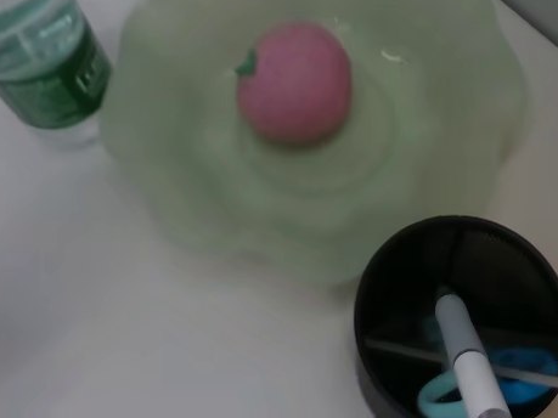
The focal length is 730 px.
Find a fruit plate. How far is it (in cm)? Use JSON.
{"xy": [439, 95], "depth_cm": 42.4}
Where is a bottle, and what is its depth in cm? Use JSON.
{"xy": [6, 7], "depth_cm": 32.8}
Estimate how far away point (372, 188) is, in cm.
41.1
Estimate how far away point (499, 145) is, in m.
0.374
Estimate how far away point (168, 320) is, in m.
0.384
